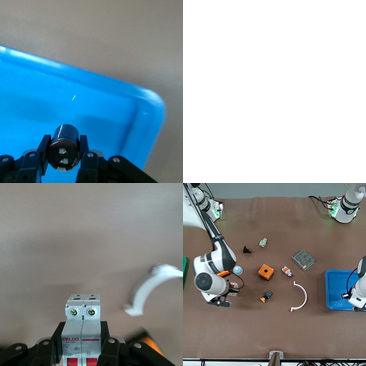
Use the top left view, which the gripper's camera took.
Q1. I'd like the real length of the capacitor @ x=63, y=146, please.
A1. Around 48 millimetres long.

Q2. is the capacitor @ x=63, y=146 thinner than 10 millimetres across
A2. No.

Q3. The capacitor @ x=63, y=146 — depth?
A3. Around 132 millimetres.

